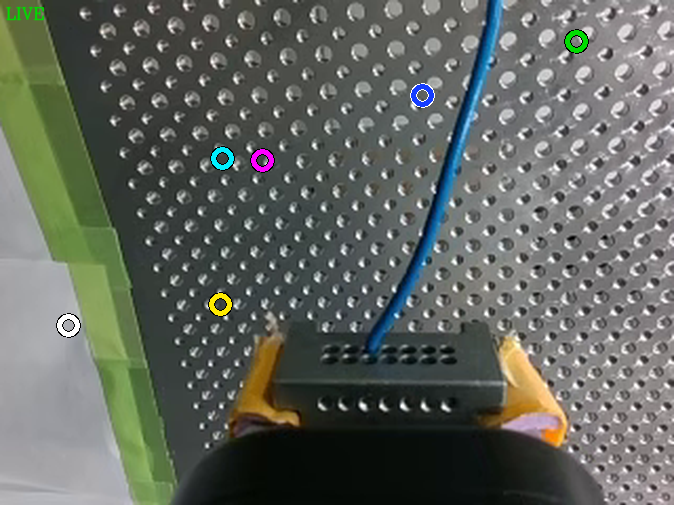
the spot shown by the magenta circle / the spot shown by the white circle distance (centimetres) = 20.3
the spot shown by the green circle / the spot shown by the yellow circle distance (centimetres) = 27.7
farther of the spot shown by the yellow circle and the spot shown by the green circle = spot shown by the yellow circle
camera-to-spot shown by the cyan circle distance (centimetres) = 39.2
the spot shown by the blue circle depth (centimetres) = 35.5
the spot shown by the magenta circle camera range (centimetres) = 38.9
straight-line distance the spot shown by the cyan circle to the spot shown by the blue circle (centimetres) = 12.7
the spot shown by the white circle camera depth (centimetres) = 47.4
